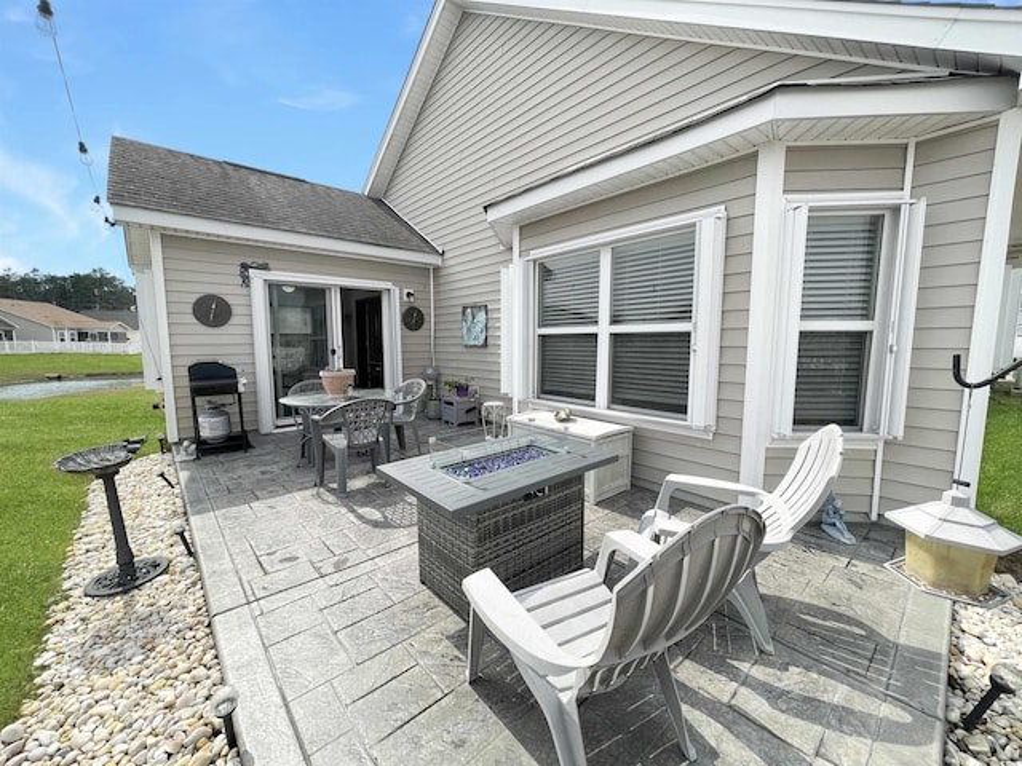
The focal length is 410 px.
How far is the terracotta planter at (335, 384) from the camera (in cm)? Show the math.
Edge pixels: (319, 375), (355, 375)
Physical size ≈ 38.1 cm
Size in the image = 355 - 319 = 36 px
Depth = focal length * physical size / size in the image = 410 * 38.1 / 36 = 433.9 cm
